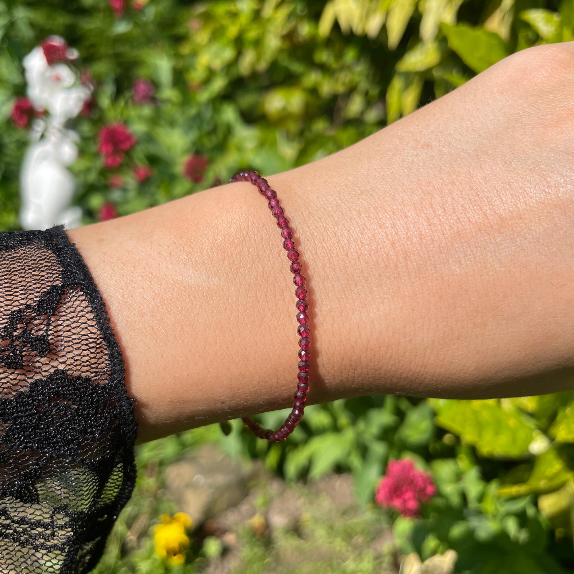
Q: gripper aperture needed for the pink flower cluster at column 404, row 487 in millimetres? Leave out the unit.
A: 54
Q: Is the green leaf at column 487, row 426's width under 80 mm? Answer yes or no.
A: yes
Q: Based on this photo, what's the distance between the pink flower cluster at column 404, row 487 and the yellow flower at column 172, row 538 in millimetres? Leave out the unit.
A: 237
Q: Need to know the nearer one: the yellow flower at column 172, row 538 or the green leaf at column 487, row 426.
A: green leaf
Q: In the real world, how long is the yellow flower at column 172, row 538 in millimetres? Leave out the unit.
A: 51
